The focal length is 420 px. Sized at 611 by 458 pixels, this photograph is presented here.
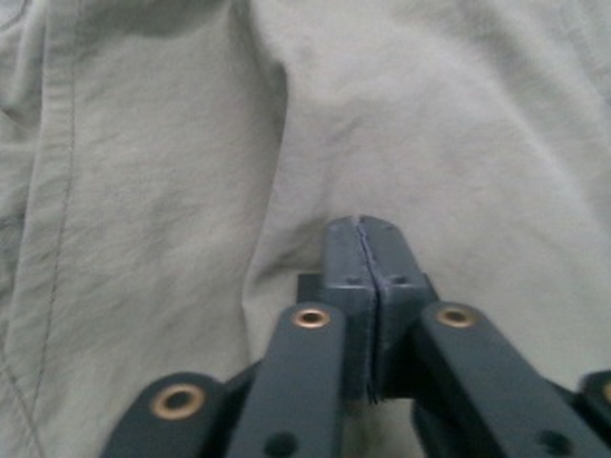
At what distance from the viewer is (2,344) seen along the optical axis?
10.9cm

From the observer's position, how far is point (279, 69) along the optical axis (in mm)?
125

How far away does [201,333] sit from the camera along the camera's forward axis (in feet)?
0.378

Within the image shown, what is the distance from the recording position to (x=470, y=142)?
14.4 cm

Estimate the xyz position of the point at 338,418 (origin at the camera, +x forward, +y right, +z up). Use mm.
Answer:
(52, 4, -24)

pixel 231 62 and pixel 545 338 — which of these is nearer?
pixel 545 338

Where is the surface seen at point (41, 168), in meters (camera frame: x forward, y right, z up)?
(0.127, -0.080, 0.018)

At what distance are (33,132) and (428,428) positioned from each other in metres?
0.139

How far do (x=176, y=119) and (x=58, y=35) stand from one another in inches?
2.07

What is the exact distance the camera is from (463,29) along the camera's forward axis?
0.166 metres

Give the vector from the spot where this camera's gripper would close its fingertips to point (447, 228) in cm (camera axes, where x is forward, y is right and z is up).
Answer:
(0.8, 3.0, 0.8)

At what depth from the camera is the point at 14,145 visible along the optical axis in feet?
0.421

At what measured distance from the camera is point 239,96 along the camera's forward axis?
144 mm

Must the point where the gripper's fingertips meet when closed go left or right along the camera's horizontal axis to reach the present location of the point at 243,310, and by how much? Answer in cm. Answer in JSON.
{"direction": "left", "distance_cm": 2.8}

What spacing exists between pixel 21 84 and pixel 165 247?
0.075 metres

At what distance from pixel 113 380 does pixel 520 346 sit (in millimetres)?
106

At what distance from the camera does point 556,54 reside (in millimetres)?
169

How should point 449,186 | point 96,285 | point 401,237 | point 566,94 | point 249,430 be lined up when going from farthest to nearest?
point 566,94, point 449,186, point 96,285, point 401,237, point 249,430

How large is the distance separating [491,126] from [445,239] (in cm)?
5.7

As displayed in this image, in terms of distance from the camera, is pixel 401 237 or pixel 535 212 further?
pixel 535 212

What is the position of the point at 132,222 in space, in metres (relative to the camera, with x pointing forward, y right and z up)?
(0.124, -0.051, 0.002)

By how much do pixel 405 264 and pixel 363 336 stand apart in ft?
0.055

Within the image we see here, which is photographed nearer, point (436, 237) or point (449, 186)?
point (436, 237)

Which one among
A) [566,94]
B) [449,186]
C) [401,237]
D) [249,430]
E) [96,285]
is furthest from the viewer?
[566,94]

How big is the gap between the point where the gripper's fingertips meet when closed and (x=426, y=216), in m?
0.027

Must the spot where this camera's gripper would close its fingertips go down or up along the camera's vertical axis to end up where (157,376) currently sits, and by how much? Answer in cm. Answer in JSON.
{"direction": "down", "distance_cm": 3.2}

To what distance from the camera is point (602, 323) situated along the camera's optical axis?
125 millimetres
